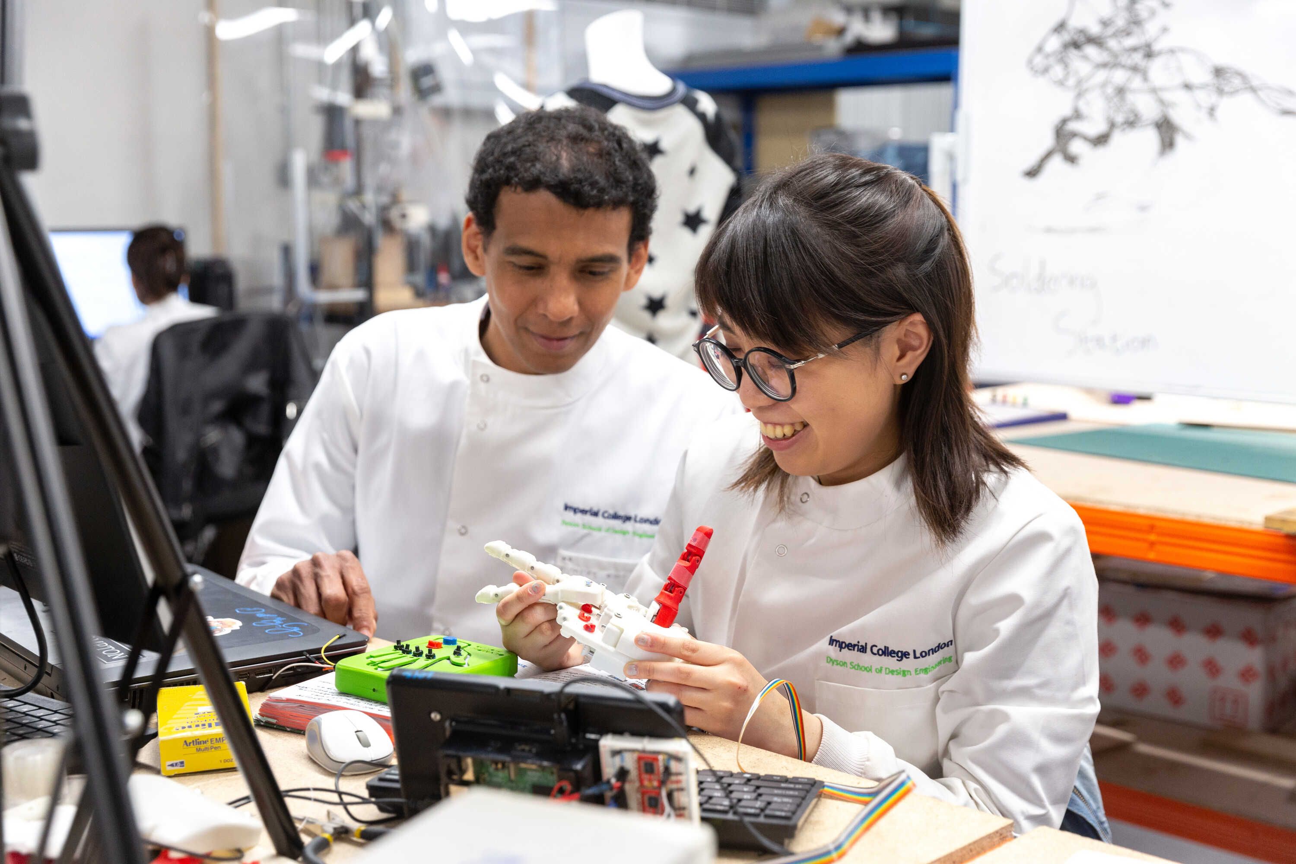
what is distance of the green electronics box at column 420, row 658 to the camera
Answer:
approx. 157.7 centimetres
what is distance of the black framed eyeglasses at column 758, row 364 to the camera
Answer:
approx. 163.3 centimetres
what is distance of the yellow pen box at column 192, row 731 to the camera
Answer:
approx. 142.0 centimetres
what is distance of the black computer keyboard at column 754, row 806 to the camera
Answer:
approx. 130.4 centimetres
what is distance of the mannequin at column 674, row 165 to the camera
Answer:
approx. 282.4 centimetres
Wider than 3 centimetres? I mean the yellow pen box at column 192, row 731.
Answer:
yep
